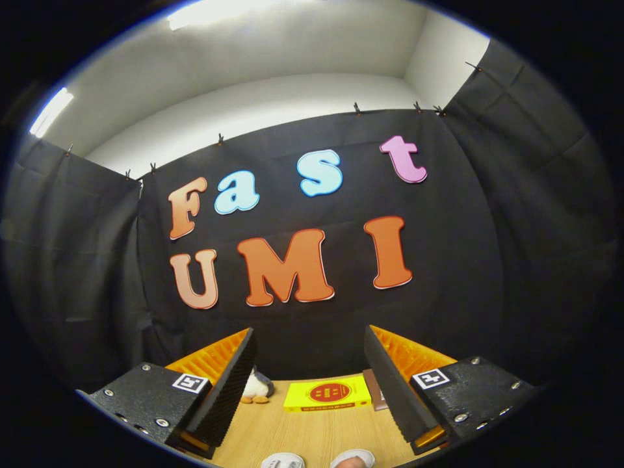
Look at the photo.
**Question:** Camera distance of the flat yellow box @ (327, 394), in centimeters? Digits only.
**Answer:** 48.2

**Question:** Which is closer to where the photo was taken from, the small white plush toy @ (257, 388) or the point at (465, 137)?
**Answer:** small white plush toy @ (257, 388)

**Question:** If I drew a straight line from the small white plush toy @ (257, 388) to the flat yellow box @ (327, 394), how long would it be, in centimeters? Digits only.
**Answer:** 24.3

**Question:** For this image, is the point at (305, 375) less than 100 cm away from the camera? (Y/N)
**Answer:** Y

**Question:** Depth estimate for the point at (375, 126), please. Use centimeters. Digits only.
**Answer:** 97.2

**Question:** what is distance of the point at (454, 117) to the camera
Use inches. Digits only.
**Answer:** 34.3

